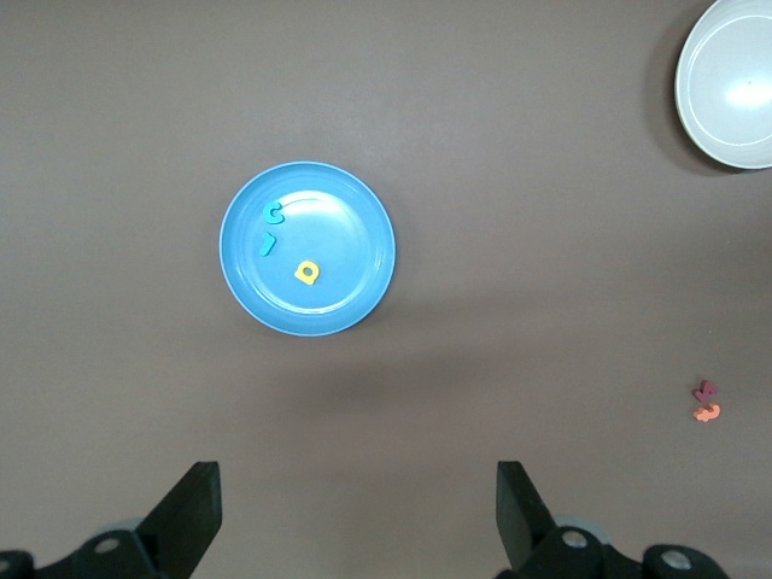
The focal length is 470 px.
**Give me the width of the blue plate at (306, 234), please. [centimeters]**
19.7 centimeters

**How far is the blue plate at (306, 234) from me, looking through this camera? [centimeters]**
54.4 centimeters

